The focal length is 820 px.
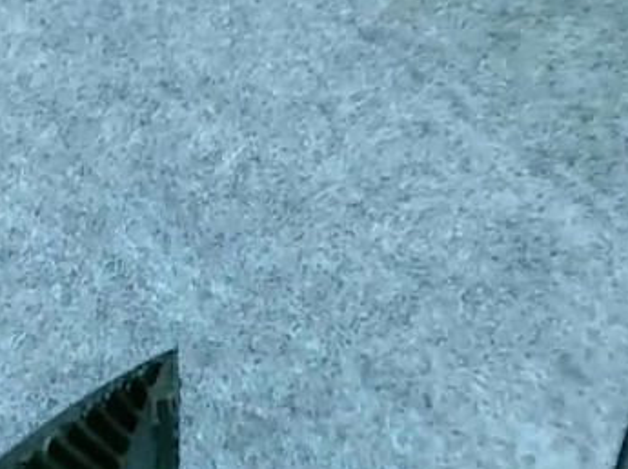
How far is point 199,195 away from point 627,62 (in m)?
0.126

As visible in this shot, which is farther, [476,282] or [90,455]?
[476,282]

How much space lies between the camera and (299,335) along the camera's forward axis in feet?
0.665

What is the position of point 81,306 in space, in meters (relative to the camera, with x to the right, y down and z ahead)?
(-0.061, 0.019, 0.212)

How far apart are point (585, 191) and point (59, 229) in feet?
0.464

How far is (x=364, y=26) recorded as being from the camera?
0.865ft

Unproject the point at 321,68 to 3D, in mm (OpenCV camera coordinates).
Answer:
(2, -51, 255)

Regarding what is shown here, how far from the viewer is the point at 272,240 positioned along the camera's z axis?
0.720 feet

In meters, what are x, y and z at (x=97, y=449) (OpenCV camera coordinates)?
(-0.029, 0.029, 0.107)

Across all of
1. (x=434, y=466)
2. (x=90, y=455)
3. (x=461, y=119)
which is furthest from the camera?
(x=461, y=119)

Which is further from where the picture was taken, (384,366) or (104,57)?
(104,57)

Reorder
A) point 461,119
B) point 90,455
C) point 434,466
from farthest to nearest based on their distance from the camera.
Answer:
point 461,119 > point 434,466 > point 90,455

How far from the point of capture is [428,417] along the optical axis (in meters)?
0.190

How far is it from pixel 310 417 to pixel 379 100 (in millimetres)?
100

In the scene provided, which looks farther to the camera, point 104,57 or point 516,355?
point 104,57

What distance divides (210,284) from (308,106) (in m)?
0.066

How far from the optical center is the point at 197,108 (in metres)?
0.249

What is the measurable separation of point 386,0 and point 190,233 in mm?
104

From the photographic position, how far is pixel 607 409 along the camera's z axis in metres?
0.193

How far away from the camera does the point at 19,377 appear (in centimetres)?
20.2

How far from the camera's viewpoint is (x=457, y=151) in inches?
9.17

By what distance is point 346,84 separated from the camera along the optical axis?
0.821 feet

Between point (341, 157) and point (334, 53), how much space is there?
4.1 centimetres
